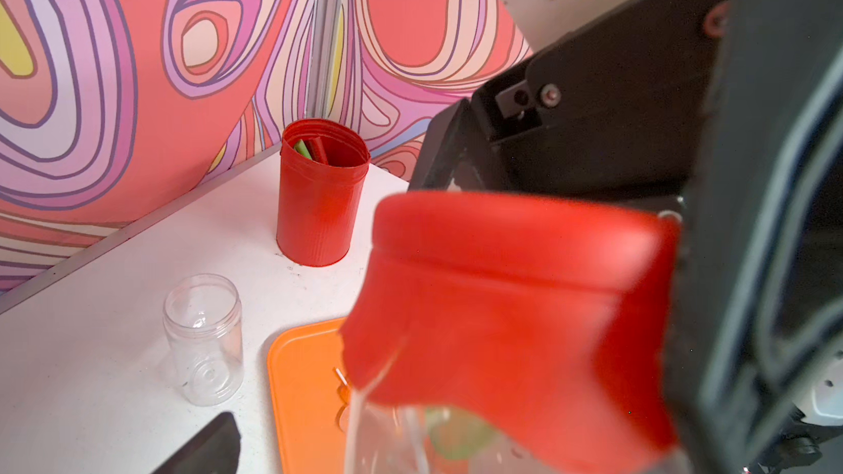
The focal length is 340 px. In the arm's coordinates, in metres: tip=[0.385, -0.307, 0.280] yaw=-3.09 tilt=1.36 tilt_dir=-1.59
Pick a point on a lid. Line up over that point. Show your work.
Lid: pixel (512, 328)
Going straight down, the gripper lands at: (404, 431)
Offset right in the picture ≈ -0.004 m
Offset up in the picture ≈ -0.014 m, after correcting for the viewing angle (in raw pixels, the point is above the landing spot)
Picture right, in the arm's axes = (cos(yaw), sin(yaw)) = (cos(-3.09), sin(-3.09)) = (-0.999, -0.052)
Picture up, in the arm's axes = (-sin(yaw), cos(yaw)) = (0.052, -0.999)
Move = offset right × picture right + offset up × picture up = -0.004 × (-0.999, -0.052) + (-0.014) × (0.052, -0.999) = (0.003, 0.014) m
Target = tip + move = (0.385, -0.307) + (0.003, 0.014) = (0.388, -0.293) m
Distance to move = √(0.003² + 0.014²) = 0.014 m
Already lined up (within 0.02 m)? 0.014 < 0.02, so yes
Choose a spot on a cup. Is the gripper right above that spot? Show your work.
Cup: pixel (320, 200)
Going straight down, the gripper lands at: (404, 431)
Offset right in the picture ≈ -0.058 m
Offset up in the picture ≈ 0.295 m
Picture right, in the arm's axes = (cos(yaw), sin(yaw)) = (cos(-3.09), sin(-3.09)) = (-0.999, -0.052)
Picture up, in the arm's axes = (-sin(yaw), cos(yaw)) = (0.052, -0.999)
Move = offset right × picture right + offset up × picture up = -0.058 × (-0.999, -0.052) + 0.295 × (0.052, -0.999) = (0.073, -0.292) m
Target = tip + move = (0.385, -0.307) + (0.073, -0.292) = (0.458, -0.599) m
Distance to move = √(0.073² + (-0.292)²) = 0.301 m
Lined up (within 0.02 m)? 0.301 ≥ 0.02, so no
